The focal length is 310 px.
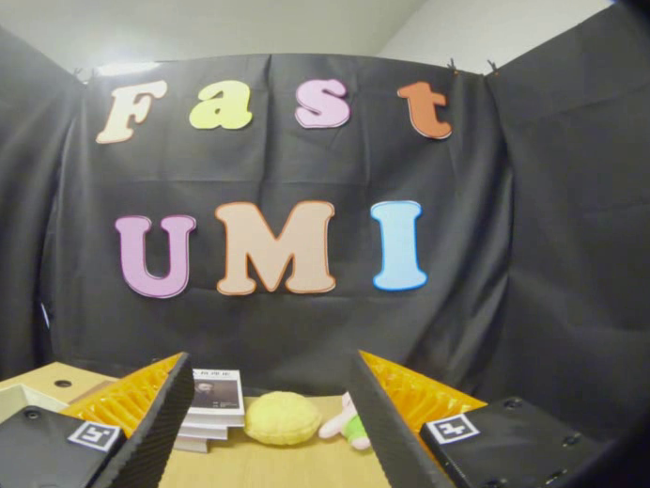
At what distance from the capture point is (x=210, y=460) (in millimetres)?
431

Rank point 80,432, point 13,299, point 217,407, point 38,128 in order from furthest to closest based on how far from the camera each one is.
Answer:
point 38,128, point 13,299, point 217,407, point 80,432

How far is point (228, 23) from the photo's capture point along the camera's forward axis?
66.12 inches

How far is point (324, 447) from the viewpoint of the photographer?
1.733ft

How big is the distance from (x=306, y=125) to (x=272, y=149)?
0.534 ft

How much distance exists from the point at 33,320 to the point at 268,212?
1.025 metres

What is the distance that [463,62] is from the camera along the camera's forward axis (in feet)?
4.234

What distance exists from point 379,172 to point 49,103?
1422 mm

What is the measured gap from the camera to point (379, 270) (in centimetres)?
97.9

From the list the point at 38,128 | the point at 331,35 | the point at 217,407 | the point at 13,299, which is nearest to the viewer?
the point at 217,407

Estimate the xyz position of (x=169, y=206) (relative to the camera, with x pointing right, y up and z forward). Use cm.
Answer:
(-52.5, 14.7, 94.7)

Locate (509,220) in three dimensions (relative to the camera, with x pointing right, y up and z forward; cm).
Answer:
(70.2, 9.4, 100.9)

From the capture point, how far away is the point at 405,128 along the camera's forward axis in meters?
1.052

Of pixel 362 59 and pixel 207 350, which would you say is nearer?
pixel 207 350

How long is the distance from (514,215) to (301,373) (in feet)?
3.260

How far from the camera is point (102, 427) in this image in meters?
0.059

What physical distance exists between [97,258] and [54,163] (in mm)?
523

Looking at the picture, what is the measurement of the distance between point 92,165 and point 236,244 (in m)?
0.723

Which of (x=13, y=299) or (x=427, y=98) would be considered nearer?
(x=13, y=299)

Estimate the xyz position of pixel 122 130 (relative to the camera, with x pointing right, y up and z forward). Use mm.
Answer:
(-791, 530, 960)

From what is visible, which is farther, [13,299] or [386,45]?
[386,45]

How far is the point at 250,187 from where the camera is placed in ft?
3.208

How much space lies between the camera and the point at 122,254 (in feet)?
2.991
